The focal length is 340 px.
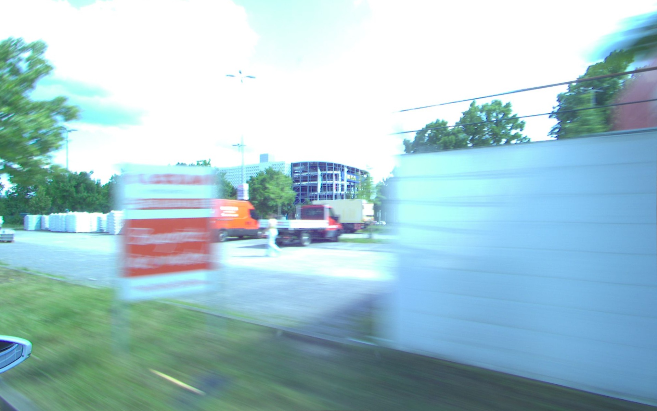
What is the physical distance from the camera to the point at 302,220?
20.7 m

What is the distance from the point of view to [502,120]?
2.71 meters

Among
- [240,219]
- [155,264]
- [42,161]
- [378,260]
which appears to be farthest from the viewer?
[240,219]

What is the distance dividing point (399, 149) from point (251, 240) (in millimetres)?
19512

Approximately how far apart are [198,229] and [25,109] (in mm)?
6971

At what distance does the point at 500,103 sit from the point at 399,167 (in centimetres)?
96

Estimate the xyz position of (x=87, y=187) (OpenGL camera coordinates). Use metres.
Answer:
(-30.14, 2.92, -41.85)

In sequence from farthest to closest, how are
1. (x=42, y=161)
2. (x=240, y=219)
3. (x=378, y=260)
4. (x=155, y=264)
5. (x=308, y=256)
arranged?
(x=240, y=219) > (x=308, y=256) > (x=378, y=260) > (x=42, y=161) > (x=155, y=264)

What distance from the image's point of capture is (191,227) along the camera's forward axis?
328cm

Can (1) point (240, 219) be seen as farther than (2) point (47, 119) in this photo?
Yes

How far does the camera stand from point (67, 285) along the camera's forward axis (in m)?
6.07

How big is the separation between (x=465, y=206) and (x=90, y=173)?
50.5 meters

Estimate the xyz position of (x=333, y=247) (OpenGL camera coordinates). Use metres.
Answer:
(0.22, -1.76, -17.25)

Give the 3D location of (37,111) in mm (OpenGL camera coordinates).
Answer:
(-6698, 2214, -7718)

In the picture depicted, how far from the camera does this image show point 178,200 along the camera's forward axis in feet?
10.5

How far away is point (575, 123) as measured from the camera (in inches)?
630

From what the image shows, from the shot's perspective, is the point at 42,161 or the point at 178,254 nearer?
the point at 178,254

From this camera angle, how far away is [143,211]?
305cm

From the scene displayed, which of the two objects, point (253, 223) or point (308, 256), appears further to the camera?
point (253, 223)

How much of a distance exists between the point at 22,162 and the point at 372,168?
17113 millimetres

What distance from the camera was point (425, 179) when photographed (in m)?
3.04

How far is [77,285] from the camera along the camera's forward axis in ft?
19.4

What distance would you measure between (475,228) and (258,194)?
46.2 m
